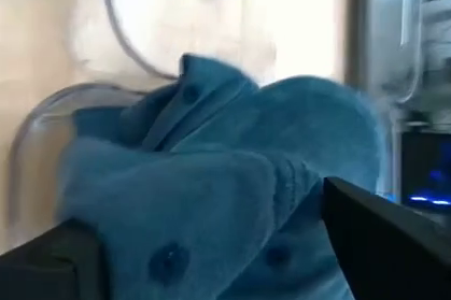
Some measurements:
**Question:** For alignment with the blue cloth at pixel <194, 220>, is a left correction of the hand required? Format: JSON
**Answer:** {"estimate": true}

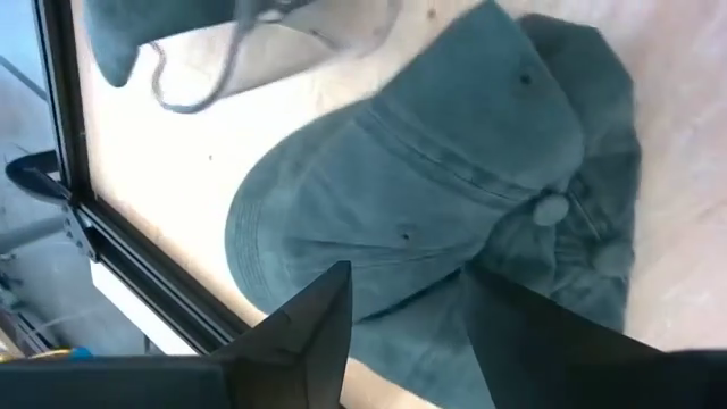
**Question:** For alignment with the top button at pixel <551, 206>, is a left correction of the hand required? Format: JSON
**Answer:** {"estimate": false}

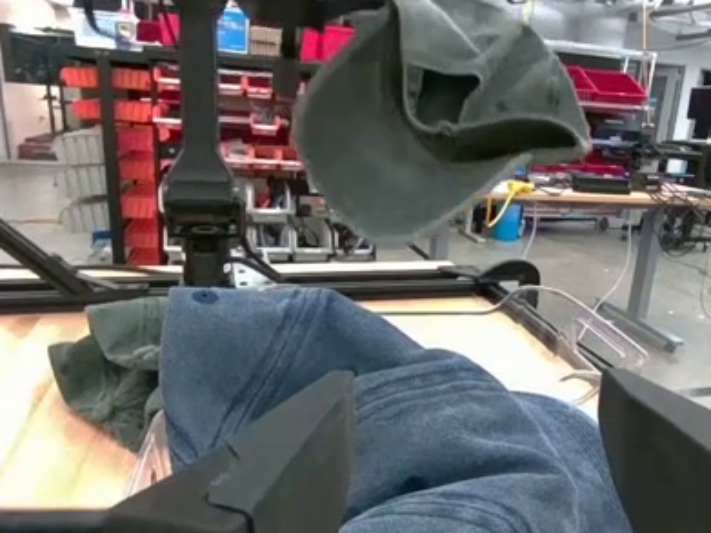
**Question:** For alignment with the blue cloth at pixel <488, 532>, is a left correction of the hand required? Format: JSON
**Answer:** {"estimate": false}

